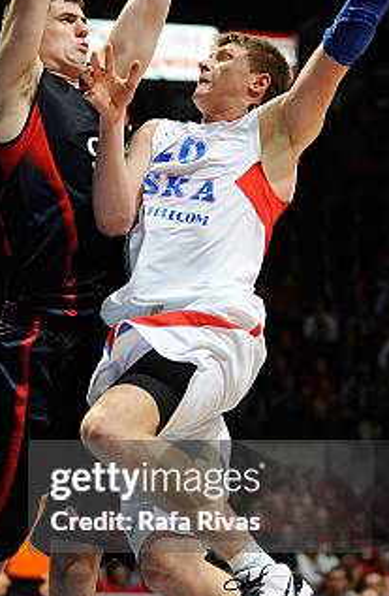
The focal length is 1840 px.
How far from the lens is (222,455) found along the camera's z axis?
6863 millimetres

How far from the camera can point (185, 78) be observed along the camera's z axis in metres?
23.5

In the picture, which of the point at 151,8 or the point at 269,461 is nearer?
the point at 151,8

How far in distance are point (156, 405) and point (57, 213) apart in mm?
1036

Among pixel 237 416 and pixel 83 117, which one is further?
pixel 237 416

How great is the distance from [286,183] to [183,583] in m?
1.58

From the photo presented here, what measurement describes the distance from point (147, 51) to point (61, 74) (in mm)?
404

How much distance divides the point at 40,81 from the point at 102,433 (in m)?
1.64

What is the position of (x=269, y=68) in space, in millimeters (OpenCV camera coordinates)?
(292, -891, 7180)

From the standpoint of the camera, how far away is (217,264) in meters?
6.74

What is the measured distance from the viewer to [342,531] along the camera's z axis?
57.4 feet

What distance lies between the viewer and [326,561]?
17.4 meters

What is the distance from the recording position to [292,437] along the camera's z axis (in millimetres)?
20740

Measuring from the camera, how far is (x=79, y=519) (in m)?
6.88

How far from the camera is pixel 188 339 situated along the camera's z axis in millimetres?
6551

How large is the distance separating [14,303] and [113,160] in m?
0.82

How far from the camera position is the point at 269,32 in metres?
25.3

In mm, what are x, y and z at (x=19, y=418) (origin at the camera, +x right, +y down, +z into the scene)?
(-645, 444, 6787)

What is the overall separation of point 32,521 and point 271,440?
14.0 meters

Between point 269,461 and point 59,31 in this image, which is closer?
point 59,31

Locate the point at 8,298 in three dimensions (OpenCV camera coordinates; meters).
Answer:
(-0.73, 0.00, 7.20)
